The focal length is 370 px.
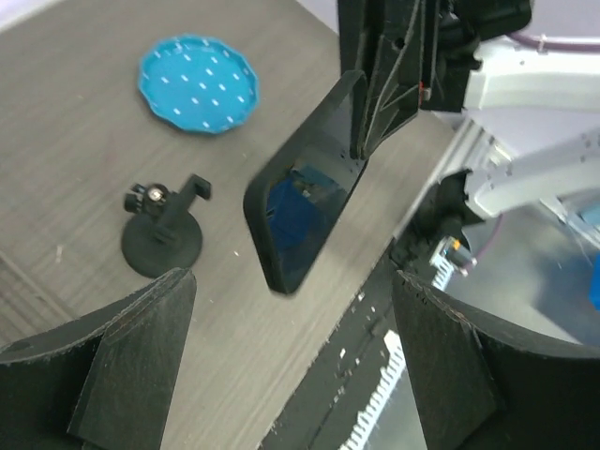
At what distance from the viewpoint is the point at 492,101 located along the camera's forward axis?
0.358 m

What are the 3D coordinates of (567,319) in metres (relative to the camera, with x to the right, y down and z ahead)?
(0.520, 0.180, 0.710)

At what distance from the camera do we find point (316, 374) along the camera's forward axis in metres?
0.539

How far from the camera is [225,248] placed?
56.3 cm

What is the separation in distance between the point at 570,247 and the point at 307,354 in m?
0.628

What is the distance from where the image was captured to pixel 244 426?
492 mm

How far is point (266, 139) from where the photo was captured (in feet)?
2.122

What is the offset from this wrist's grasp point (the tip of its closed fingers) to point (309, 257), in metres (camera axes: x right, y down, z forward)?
(0.008, -0.001, 0.057)

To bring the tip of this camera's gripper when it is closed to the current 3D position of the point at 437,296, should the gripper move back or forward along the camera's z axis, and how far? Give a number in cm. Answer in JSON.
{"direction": "back", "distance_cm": 4.3}

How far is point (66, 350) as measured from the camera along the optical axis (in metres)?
0.065

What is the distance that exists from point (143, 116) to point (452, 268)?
23.43 inches

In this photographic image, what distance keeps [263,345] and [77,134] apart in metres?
0.423

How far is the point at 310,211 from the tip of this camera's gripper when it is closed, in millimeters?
57

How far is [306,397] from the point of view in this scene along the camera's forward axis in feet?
1.717

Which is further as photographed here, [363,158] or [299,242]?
[363,158]

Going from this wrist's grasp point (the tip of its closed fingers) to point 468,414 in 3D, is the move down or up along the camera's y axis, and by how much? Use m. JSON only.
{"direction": "down", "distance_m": 0.025}

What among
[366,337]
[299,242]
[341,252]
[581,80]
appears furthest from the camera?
[341,252]

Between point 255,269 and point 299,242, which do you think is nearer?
point 299,242

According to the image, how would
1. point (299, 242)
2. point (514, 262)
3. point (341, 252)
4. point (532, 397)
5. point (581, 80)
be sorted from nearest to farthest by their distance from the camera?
point (532, 397) < point (299, 242) < point (581, 80) < point (341, 252) < point (514, 262)

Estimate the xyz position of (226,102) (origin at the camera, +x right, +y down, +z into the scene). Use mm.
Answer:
(-129, -215, 636)

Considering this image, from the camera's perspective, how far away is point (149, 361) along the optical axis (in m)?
0.102

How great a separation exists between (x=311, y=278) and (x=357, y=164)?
0.353 metres

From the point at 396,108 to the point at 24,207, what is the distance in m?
0.505

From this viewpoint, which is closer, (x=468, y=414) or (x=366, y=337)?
(x=468, y=414)

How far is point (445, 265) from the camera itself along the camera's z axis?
0.669m

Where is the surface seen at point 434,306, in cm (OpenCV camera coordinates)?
(3.7, 2.2, 10.3)

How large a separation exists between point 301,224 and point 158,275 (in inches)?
15.11
